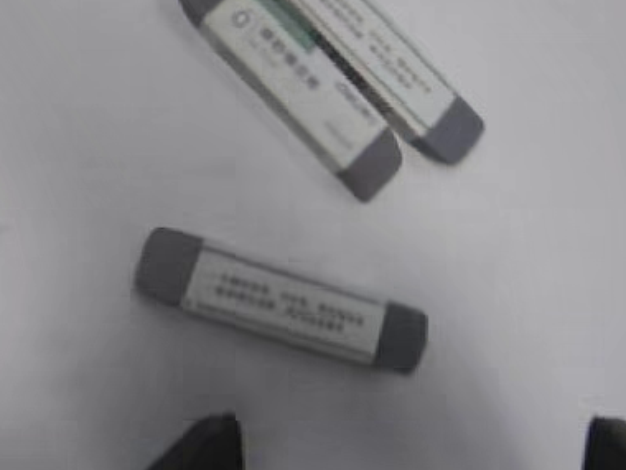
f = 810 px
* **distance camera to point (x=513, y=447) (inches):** 7.8
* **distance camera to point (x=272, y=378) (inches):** 7.2
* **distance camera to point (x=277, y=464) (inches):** 7.2
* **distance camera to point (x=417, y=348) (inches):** 7.3
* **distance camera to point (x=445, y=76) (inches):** 7.7
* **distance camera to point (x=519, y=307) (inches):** 8.0
